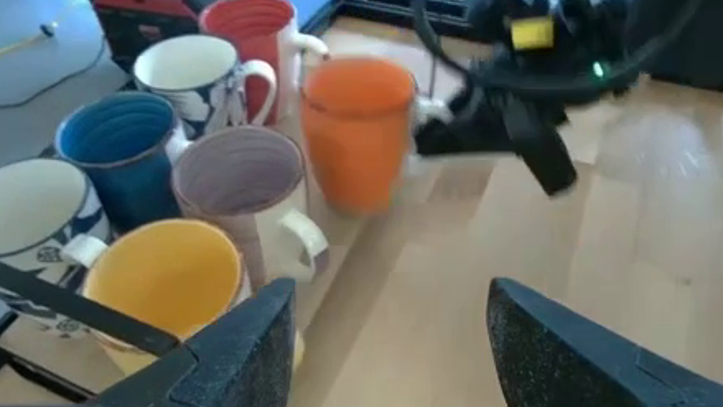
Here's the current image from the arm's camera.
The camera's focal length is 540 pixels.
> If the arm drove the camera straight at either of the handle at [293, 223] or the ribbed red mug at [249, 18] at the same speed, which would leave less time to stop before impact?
the handle
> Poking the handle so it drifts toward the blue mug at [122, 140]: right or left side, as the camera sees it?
right
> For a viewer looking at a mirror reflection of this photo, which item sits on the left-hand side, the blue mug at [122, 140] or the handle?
the handle
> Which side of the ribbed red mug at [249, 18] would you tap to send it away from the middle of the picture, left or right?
right
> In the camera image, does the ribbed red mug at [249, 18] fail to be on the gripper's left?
no
